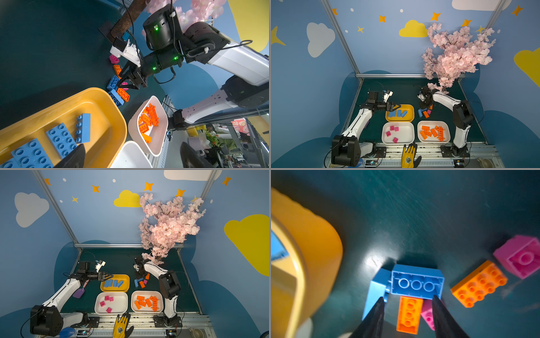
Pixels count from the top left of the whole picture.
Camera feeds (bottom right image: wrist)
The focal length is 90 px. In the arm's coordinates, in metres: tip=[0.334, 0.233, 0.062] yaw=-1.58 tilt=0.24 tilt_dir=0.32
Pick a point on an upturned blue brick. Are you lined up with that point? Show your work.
Upturned blue brick: at (417, 281)
Going straight down, the gripper lands at: (406, 284)
Gap right in the image ≈ 0.014 m
Gap up in the image ≈ 0.000 m
Image right, in the arm's axes = (cos(yaw), sin(yaw)) = (cos(-1.58), sin(-1.58)) = (-0.009, -1.000)
Image up, in the arm's axes = (-sin(yaw), cos(yaw)) = (1.000, -0.009)
Move = gap right · image right + gap up · image up = 0.014 · (-0.009, -1.000) + 0.000 · (1.000, -0.009) = (0.000, -0.014) m
New position = tip + move = (0.334, 0.233) + (0.000, -0.014) = (0.334, 0.219) m
Distance to move = √(0.000² + (-0.014)²) = 0.014 m
Lined up (within 0.02 m)? 0.014 < 0.02, so yes
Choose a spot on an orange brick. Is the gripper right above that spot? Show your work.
Orange brick: at (409, 314)
Going straight down, the gripper lands at: (406, 284)
Gap right in the image ≈ 0.004 m
Gap up in the image ≈ -0.059 m
Image right, in the arm's axes = (cos(yaw), sin(yaw)) = (cos(-1.58), sin(-1.58)) = (-0.009, -1.000)
Image up, in the arm's axes = (-sin(yaw), cos(yaw)) = (1.000, -0.009)
Move = gap right · image right + gap up · image up = 0.004 · (-0.009, -1.000) + (-0.059) · (1.000, -0.009) = (-0.059, -0.003) m
New position = tip + move = (0.334, 0.233) + (-0.059, -0.003) = (0.275, 0.230) m
Distance to move = √((-0.059)² + (-0.003)²) = 0.059 m
Lined up (within 0.02 m)? 0.059 ≥ 0.02, so no
